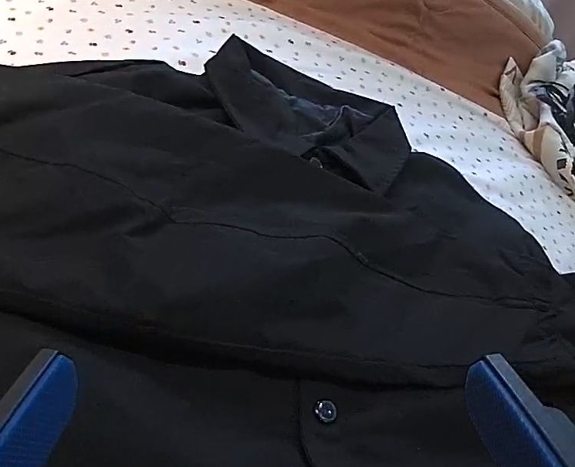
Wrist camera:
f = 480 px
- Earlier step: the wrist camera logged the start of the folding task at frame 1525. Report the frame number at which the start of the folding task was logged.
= The start of the folding task was logged at frame 1525.
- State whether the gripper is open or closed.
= The gripper is open.
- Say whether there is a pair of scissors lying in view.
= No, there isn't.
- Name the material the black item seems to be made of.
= Woven fabric
- What distance separates the black button-up shirt at (194, 285) from pixel (412, 333), in mm?
= 133
